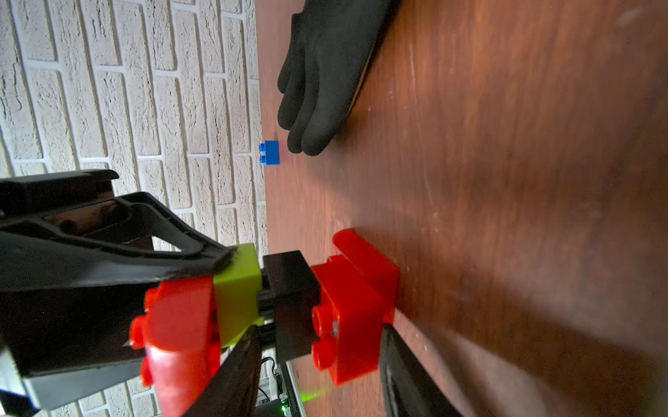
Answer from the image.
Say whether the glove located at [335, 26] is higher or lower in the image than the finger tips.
higher
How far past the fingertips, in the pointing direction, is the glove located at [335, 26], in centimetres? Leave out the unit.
5.7
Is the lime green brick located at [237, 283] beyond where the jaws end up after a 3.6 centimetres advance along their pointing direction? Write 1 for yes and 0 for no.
0
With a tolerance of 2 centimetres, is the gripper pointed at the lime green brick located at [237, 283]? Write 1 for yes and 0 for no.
0
